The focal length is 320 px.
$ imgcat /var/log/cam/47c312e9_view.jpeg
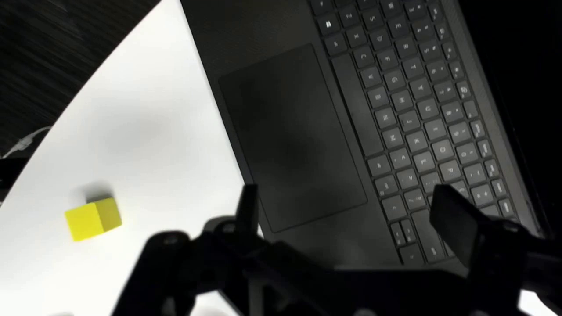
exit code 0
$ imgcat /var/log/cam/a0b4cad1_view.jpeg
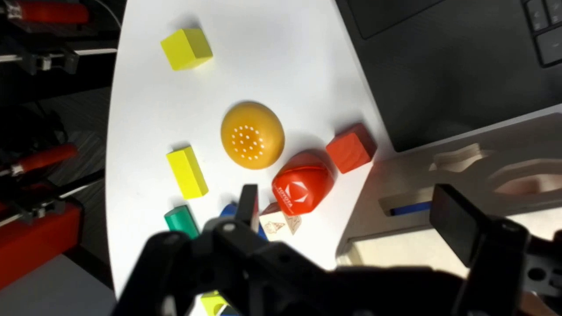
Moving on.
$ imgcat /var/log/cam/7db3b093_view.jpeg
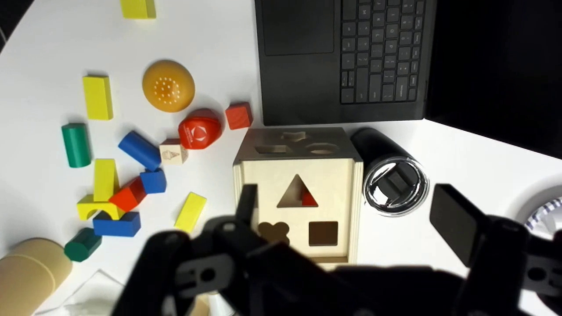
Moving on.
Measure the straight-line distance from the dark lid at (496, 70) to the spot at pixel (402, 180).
Estimated: 145 millimeters.
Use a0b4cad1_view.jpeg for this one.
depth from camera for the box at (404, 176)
The camera is 223 millimeters from the box at (404, 176).
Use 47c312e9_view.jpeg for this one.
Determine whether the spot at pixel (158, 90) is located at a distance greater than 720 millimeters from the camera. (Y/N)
N
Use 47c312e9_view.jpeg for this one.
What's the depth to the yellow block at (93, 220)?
About 279 millimeters from the camera.
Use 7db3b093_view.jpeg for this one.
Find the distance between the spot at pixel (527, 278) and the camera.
Depth: 114 millimeters.
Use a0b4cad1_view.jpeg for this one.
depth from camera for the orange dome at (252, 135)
It's 302 millimeters away.
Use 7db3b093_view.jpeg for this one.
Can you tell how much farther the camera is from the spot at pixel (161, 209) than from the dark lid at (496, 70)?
Something like 198 millimeters.
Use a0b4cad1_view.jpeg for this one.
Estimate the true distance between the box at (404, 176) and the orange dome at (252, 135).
Roughly 141 millimeters.
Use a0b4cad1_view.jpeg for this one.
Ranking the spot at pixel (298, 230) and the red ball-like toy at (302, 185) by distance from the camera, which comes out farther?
The spot at pixel (298, 230) is further away.
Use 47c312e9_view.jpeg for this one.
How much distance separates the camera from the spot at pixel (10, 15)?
It's roughly 1049 millimeters from the lens.
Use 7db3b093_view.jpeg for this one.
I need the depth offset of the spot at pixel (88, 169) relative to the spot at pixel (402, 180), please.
Depth difference is 113 millimeters.
